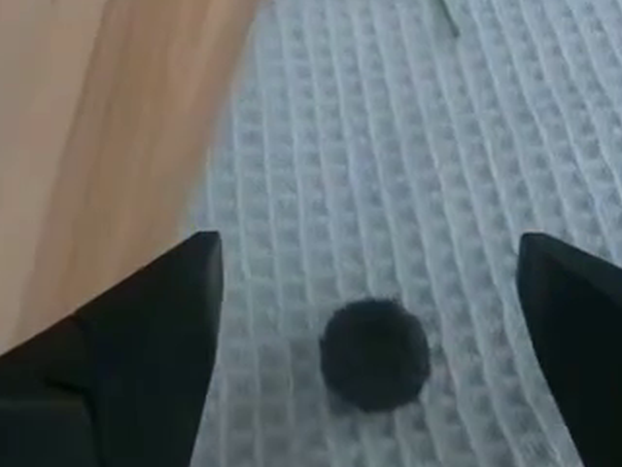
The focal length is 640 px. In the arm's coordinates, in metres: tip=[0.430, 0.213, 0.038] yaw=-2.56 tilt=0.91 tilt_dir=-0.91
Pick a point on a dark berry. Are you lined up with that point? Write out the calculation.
Dark berry: pixel (374, 355)
Going straight down, the gripper lands at: (391, 299)
Gap right in the picture ≈ -0.004 m
Gap up in the picture ≈ -0.012 m
Picture right, in the arm's axes = (cos(yaw), sin(yaw)) = (cos(-2.56), sin(-2.56)) = (-0.836, -0.549)
Picture up, in the arm's axes = (-sin(yaw), cos(yaw)) = (0.549, -0.836)
Move = gap right × picture right + gap up × picture up = -0.004 × (-0.836, -0.549) + (-0.012) × (0.549, -0.836) = (-0.003, 0.012) m
Target = tip + move = (0.430, 0.213) + (-0.003, 0.012) = (0.427, 0.225) m
Length of the move = √((-0.003)² + 0.012²) = 0.012 m
Lined up (within 0.02 m)? 0.012 < 0.02, so yes
